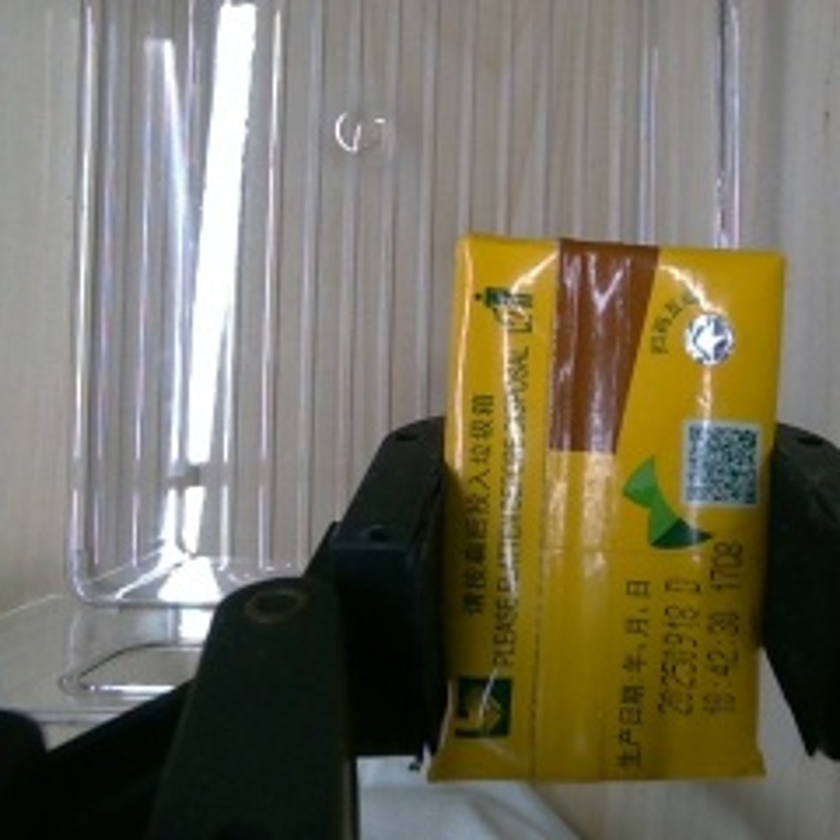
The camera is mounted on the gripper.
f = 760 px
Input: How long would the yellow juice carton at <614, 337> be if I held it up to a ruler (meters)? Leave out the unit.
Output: 0.053
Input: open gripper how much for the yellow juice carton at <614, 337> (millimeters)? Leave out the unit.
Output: 32
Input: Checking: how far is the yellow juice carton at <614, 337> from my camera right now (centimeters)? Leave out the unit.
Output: 7.4
